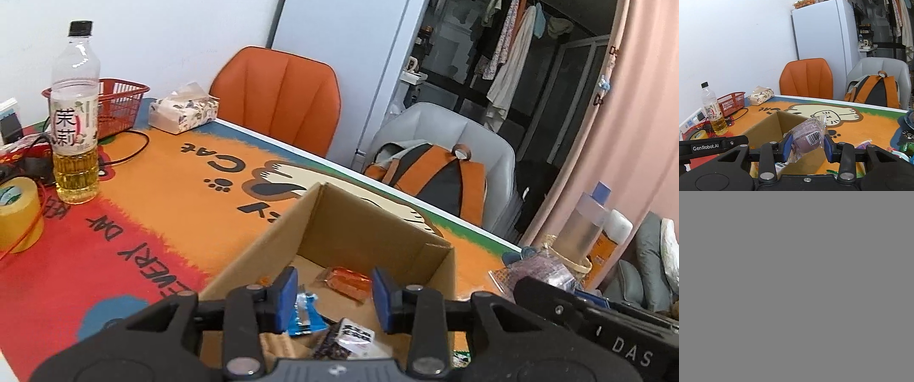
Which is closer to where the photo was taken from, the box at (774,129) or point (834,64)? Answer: The box at (774,129)
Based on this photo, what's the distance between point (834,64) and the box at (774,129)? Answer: 38.4 inches
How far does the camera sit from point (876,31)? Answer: 100.7 inches
